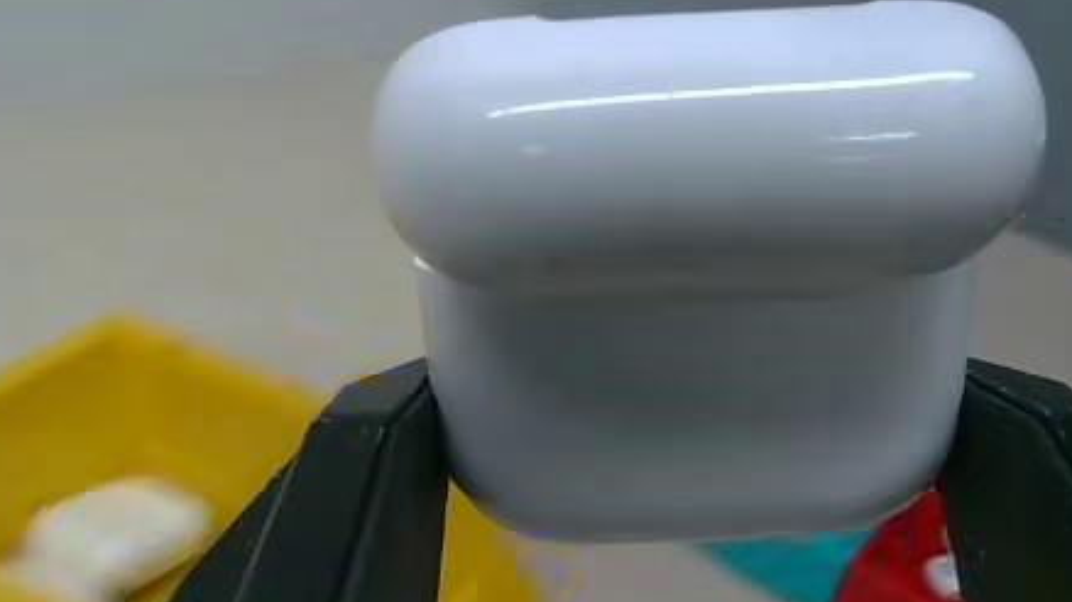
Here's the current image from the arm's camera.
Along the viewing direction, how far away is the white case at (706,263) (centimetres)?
7.2cm
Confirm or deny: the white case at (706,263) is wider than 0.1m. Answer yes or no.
no
